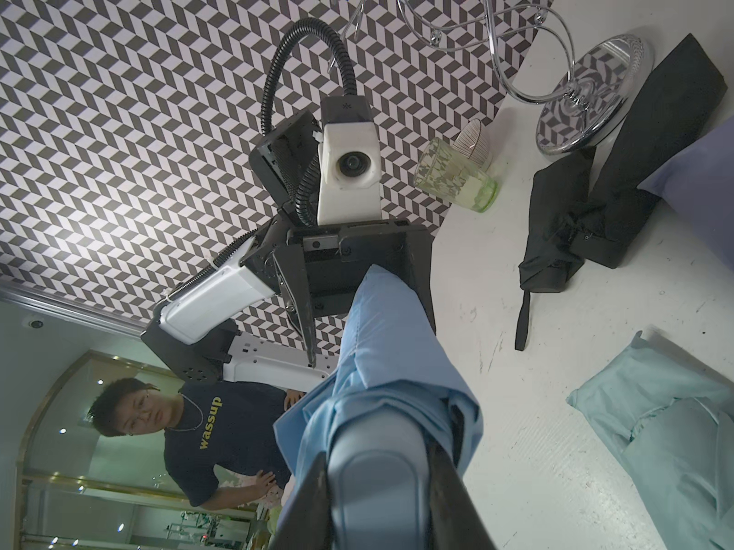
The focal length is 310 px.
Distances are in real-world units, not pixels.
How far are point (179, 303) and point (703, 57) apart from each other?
0.568 metres

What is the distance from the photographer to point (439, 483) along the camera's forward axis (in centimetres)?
6.9

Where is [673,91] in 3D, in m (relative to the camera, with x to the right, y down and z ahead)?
(0.270, -0.152, 0.285)

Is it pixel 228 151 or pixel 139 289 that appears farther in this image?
pixel 139 289

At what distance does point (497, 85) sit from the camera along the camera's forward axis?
668mm

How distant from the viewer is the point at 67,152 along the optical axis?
0.595 metres

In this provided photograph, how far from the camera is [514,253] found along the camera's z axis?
0.452 m

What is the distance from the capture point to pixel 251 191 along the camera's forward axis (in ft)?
2.207

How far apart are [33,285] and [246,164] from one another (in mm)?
576

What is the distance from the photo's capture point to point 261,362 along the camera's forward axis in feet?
1.438

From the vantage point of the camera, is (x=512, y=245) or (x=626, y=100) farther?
(x=512, y=245)

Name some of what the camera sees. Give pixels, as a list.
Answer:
- light blue umbrella [397,348]

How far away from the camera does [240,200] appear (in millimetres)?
677

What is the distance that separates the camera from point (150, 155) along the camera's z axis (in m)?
0.617

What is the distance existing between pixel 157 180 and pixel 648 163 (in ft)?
2.574

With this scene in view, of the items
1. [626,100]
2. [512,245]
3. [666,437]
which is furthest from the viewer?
[512,245]

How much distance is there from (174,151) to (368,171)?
0.609m

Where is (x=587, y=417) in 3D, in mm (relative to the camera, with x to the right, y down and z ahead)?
(191, 116, 268)
